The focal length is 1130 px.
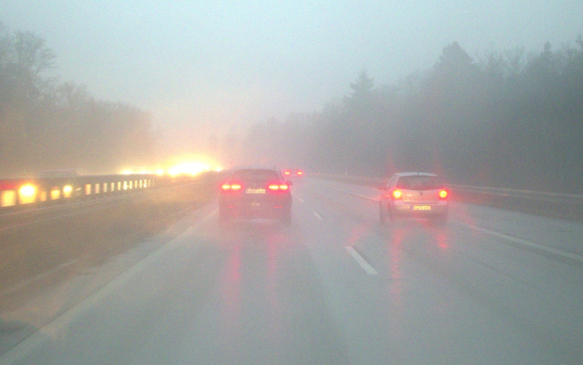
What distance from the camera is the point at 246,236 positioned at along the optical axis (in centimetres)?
2750

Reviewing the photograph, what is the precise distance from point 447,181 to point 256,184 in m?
5.34

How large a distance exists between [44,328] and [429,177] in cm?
1992

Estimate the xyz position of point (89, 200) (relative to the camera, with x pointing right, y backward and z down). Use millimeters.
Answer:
(-4475, -25122, 389)

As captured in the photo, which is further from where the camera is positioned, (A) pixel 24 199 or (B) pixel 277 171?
(B) pixel 277 171

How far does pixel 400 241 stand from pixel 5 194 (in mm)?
13774

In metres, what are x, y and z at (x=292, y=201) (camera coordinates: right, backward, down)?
(0.02, -27.56, 0.47)

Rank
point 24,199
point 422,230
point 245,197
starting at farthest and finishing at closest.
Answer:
1. point 422,230
2. point 245,197
3. point 24,199

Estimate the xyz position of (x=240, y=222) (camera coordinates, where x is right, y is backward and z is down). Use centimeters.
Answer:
(-122, -2746, 96)

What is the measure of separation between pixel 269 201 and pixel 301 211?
822 mm

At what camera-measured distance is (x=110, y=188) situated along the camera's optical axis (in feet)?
93.6

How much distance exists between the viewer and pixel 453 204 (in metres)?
29.6

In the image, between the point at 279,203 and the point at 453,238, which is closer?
the point at 279,203

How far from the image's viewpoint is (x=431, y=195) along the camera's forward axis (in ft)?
97.1

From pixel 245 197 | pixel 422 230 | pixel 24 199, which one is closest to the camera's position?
pixel 24 199

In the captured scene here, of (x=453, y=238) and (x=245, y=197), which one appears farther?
(x=453, y=238)

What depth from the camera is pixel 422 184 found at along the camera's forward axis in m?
29.7

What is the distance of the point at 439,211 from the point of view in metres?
29.5

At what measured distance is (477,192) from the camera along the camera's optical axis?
29.5 metres

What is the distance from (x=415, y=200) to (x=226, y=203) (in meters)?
5.29

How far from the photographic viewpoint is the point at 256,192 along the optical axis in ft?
90.1

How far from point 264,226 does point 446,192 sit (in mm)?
5192

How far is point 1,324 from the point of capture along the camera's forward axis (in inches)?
442
